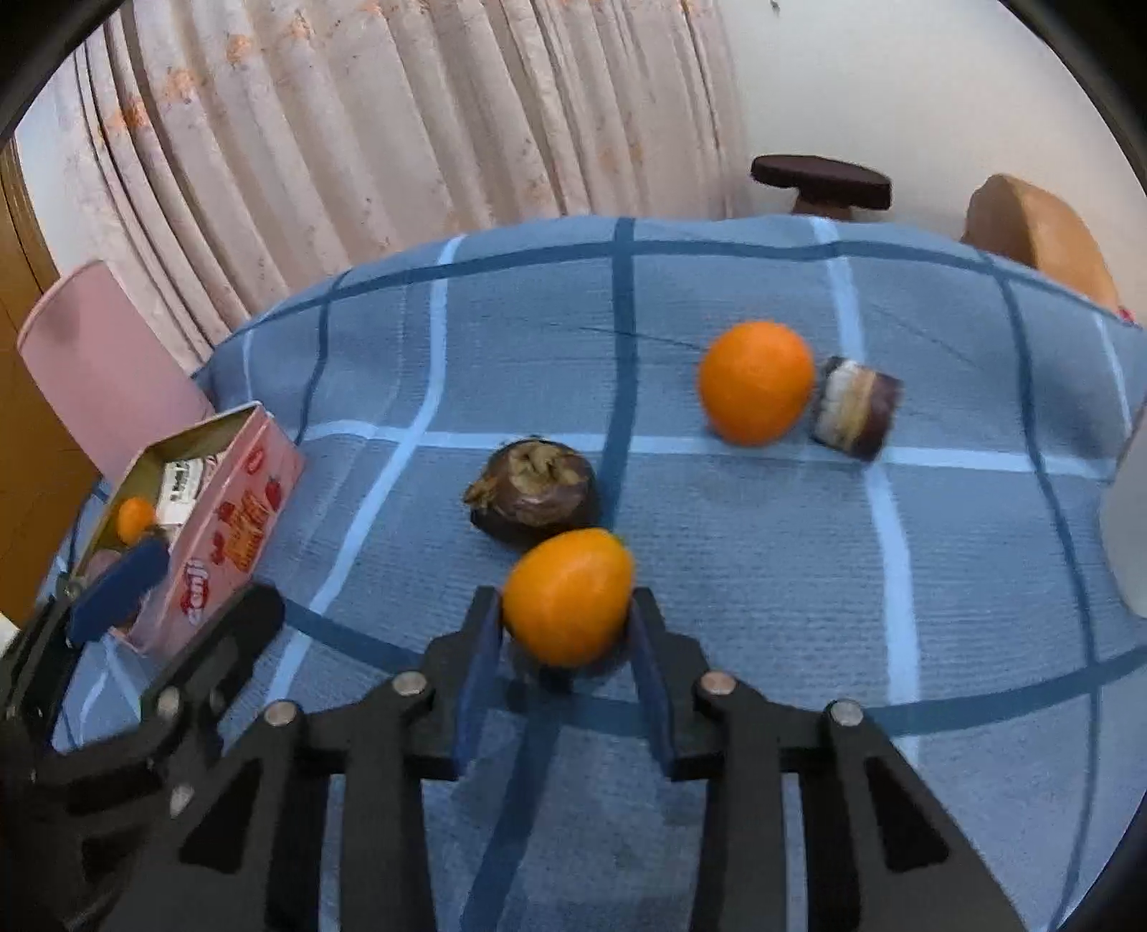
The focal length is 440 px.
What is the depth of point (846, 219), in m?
1.250
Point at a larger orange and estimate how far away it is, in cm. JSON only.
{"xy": [753, 380], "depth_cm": 13.8}
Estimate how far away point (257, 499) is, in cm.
19.4
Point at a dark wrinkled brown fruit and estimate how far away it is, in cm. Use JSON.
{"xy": [534, 491], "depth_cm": 14.2}
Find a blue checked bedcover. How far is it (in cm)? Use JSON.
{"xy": [753, 545], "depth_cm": 13.7}
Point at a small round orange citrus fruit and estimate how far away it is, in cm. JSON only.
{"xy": [569, 596], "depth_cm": 10.9}
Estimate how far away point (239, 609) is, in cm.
9.0
